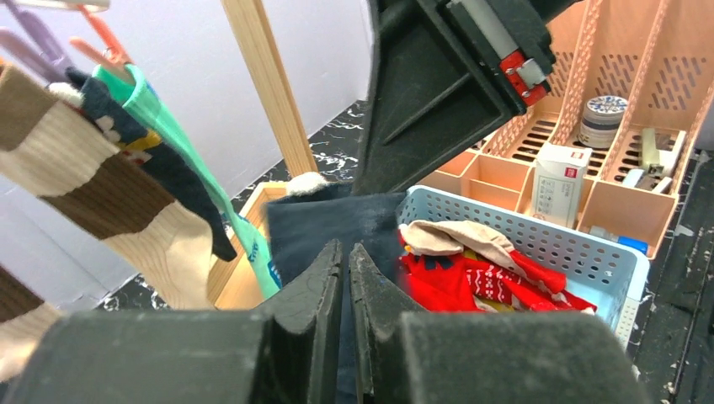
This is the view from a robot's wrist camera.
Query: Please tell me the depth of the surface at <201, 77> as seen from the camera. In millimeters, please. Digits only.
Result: 661
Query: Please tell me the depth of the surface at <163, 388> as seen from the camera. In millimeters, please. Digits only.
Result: 37
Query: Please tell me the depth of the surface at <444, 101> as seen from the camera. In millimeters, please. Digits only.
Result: 156
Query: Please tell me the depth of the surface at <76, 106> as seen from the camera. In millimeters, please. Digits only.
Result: 227
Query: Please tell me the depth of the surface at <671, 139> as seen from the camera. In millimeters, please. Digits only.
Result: 575
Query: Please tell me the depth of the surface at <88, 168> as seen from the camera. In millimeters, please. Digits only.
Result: 250
